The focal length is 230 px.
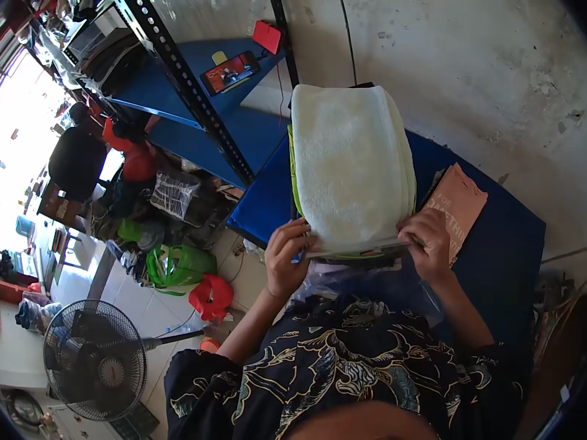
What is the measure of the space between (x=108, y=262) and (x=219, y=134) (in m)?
1.966

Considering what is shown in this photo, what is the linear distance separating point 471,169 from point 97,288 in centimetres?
278.9

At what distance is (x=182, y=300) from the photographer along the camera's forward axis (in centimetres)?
137.6

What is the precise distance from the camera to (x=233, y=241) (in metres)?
1.431

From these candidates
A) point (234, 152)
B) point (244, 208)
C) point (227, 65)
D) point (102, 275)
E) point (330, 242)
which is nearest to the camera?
point (330, 242)

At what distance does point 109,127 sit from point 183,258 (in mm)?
1071

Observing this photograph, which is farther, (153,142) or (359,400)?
(153,142)

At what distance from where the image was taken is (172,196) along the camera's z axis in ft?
3.712

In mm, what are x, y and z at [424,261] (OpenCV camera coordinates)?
(188, 60, 280)

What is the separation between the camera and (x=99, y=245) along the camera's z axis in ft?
5.940

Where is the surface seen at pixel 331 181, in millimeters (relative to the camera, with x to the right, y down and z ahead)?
(54, -54, 318)

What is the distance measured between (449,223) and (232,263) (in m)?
1.241

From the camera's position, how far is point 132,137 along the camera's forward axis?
1.144 meters

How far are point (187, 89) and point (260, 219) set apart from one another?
429 millimetres

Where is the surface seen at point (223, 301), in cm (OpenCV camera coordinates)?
(-42.7, 50.4, 127.6)

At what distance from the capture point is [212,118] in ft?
1.607

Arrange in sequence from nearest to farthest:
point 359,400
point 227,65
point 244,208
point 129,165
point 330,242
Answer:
point 359,400 < point 330,242 < point 227,65 < point 244,208 < point 129,165

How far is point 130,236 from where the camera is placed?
3.742ft

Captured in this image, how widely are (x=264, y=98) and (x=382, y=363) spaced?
1.087 meters

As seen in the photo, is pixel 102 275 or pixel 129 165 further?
pixel 102 275

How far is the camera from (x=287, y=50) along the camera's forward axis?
0.577 meters

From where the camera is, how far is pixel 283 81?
0.754 metres

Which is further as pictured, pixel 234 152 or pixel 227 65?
pixel 234 152
